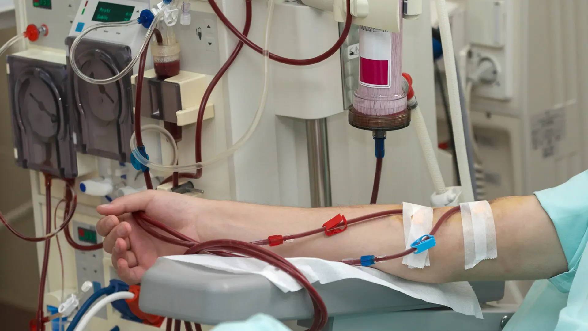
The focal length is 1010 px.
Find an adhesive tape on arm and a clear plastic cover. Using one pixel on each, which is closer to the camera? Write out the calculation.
Adhesive tape on arm: at (415, 231), depth: about 121.5 cm
Clear plastic cover: at (102, 100), depth: about 142.6 cm
Depths: 121.5 < 142.6
Answer: adhesive tape on arm
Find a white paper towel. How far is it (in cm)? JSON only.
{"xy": [342, 271], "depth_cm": 114.9}
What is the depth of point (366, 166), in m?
1.532
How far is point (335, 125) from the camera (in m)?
1.468
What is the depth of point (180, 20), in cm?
135.0
